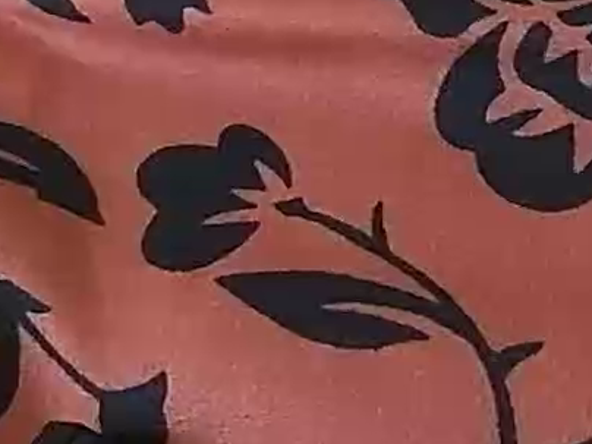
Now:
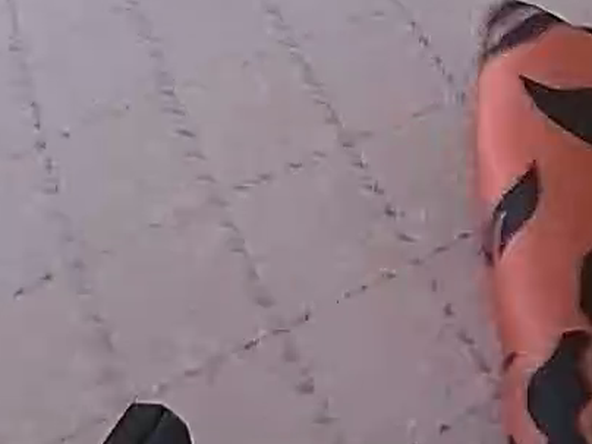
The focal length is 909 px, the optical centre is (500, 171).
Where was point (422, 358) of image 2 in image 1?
out of view
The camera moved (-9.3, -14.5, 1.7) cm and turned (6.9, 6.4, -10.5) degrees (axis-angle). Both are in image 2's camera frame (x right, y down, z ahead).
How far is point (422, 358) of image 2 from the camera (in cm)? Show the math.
In image 1: out of view, so can't triangulate
Depth ≈ 19.8 cm
